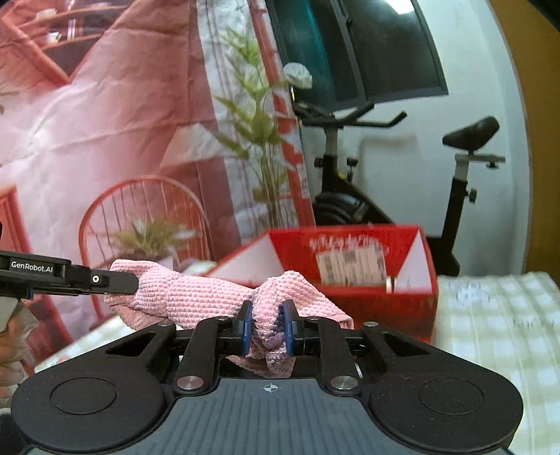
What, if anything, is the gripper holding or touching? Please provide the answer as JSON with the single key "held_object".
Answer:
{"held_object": "pink cloth"}
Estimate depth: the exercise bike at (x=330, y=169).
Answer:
1131 mm.
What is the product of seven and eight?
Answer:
The product of seven and eight is fifty-six.
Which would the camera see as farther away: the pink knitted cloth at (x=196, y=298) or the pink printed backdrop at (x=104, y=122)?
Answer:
The pink printed backdrop.
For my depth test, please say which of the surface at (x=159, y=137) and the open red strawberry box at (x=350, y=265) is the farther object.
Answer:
The surface at (x=159, y=137).
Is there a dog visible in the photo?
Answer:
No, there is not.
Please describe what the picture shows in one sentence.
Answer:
A black gripper holds a pink textured cloth in front of an open red box on a table, with an exercise bike and a pink printed backdrop behind it.
